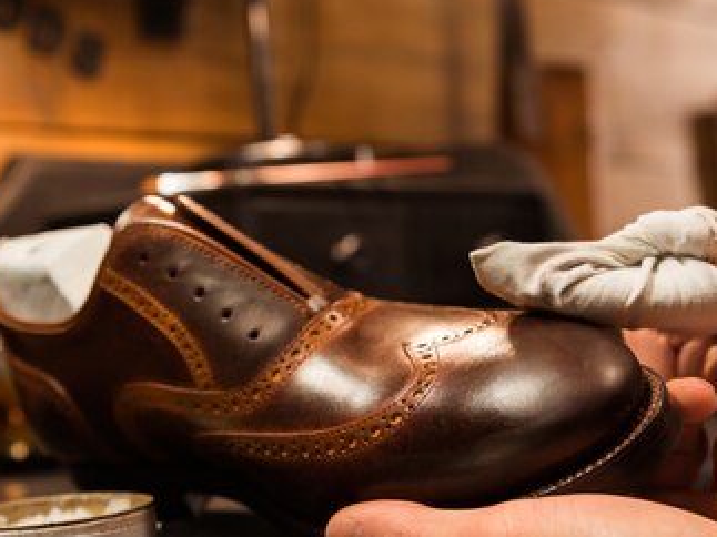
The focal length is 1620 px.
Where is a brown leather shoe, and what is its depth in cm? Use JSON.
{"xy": [322, 384], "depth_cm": 58.8}
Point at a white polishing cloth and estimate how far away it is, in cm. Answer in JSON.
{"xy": [667, 278], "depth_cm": 59.2}
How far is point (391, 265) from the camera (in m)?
1.001
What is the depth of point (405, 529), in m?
0.553
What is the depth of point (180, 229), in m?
0.626
